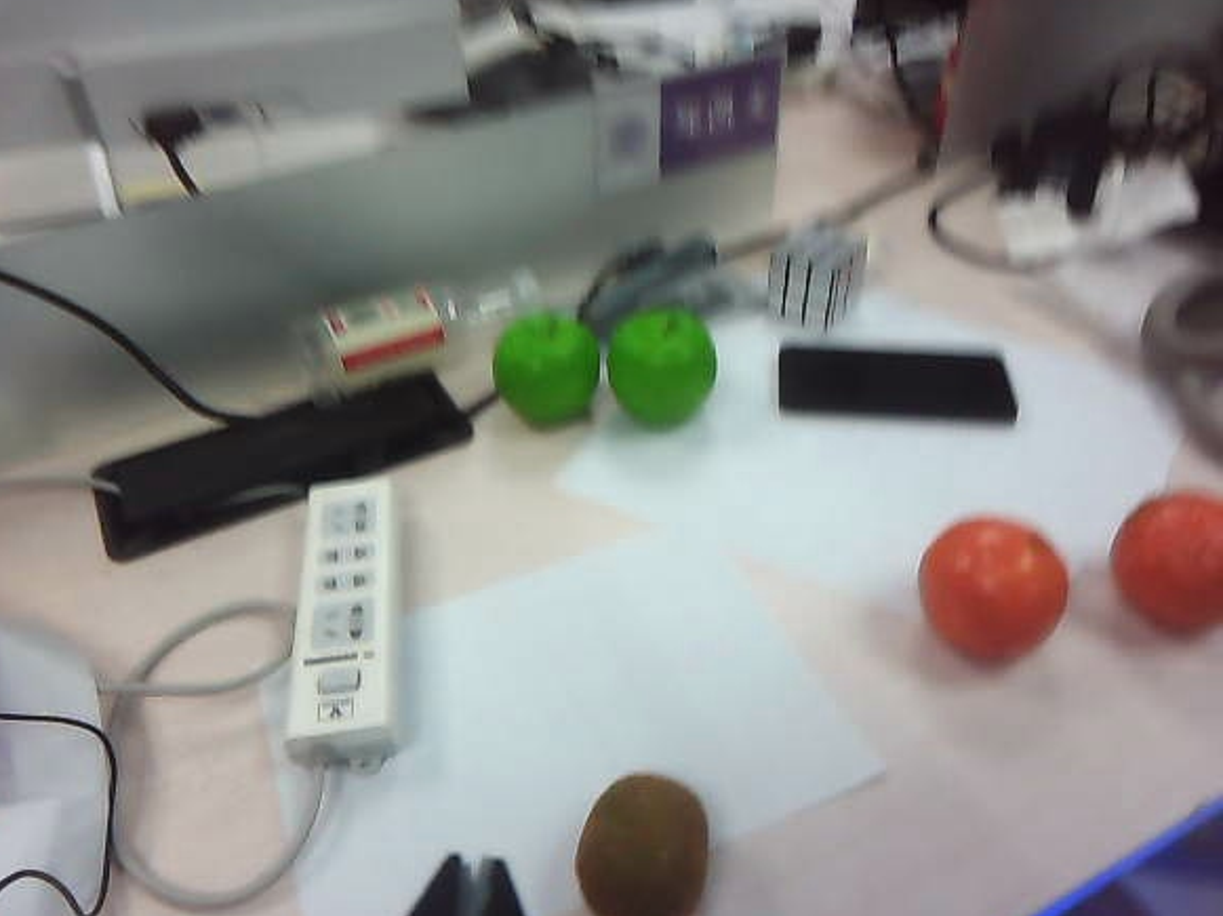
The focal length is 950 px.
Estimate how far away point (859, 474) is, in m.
0.666
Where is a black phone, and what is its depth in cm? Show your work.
Position in the image: (828, 382)
Edges: (778, 379), (1012, 388)
Size in pixels = √((1012 - 778)² + (388 - 379)²) = 234 px
True size ≈ 16.9 cm
Distance from the camera = focal length · true size / size in pixels = 950 · 16.9 / 234 = 68.6 cm
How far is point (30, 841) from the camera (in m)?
0.460
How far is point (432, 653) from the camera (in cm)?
57.1
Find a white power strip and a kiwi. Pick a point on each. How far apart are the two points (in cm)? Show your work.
White power strip: pixel (346, 636), depth ≈ 53.9 cm
Kiwi: pixel (645, 830), depth ≈ 42.9 cm
Difference in the image plane ≈ 17.4 cm
Depth difference = 53.9 - 42.9 = 11.0 cm
Distance = √(difference in the image plane² + depth difference²) = √(17.4² + 11.0²) = 20.6 cm
